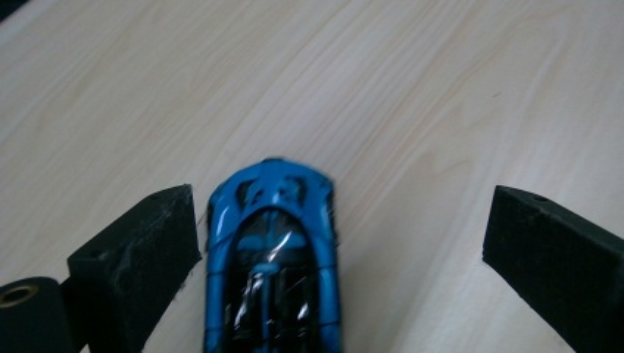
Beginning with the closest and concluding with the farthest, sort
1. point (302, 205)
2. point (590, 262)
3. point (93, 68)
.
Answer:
point (590, 262)
point (302, 205)
point (93, 68)

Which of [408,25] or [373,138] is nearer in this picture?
[373,138]

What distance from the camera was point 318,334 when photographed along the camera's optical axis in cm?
13.9

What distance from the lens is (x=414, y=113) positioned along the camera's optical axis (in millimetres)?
203

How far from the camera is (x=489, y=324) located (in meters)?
0.159

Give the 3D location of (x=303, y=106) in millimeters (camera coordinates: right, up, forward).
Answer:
(-4, 47, 214)

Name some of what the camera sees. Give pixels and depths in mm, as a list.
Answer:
- blue toy car [273,258]: 149 mm

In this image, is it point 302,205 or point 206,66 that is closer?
point 302,205

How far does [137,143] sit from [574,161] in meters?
0.276

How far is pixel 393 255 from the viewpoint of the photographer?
0.574 ft

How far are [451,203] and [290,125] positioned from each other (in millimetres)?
109

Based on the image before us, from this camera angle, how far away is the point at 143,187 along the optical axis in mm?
208

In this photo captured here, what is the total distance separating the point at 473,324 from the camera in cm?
15.9

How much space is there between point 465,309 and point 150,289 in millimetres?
153

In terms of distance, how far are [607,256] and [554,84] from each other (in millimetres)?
188

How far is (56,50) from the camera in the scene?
0.263m

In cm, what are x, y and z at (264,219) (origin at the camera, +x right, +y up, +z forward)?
(-2.3, -2.2, 15.9)

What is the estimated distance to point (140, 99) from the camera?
233mm
